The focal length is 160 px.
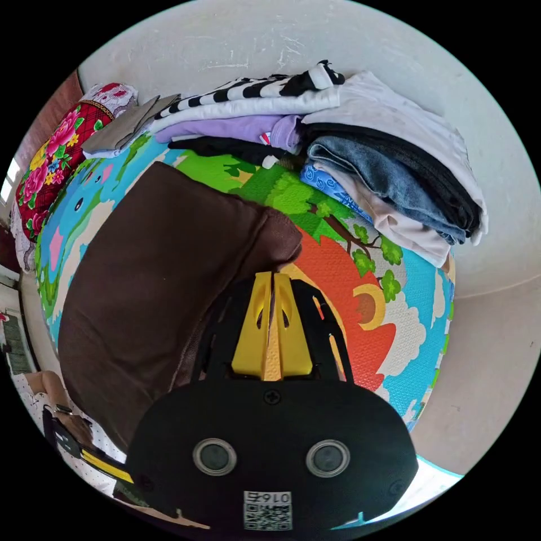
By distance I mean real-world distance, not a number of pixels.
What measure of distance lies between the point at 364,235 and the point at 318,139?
17.5cm

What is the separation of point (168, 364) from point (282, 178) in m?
0.344

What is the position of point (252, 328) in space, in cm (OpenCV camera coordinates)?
(-0.9, 2.7, 7.5)

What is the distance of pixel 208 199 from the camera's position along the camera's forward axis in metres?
0.218

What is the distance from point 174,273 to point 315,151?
257 millimetres

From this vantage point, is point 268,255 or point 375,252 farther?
point 375,252

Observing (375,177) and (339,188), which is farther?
(339,188)

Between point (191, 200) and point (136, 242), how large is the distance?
0.362ft

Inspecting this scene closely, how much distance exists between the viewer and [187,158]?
0.864ft

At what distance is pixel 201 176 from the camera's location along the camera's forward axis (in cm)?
25.0

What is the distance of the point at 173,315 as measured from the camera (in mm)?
174

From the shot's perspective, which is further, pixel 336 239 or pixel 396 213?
pixel 336 239

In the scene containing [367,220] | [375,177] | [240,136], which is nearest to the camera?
[375,177]

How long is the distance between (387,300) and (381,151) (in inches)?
8.60

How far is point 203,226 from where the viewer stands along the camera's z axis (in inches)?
8.12

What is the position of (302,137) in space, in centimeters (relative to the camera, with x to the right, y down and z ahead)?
(5.0, -22.0, 19.6)

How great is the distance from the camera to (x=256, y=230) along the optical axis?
204 mm

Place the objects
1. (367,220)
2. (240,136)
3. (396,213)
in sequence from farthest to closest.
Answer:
(367,220)
(240,136)
(396,213)

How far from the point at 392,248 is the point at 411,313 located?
4.93 inches

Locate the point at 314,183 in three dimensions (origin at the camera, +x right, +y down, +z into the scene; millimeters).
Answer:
(73, -153, 237)

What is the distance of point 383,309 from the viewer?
0.210 metres

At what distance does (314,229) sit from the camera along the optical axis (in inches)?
9.40

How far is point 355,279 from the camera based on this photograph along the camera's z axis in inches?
8.70
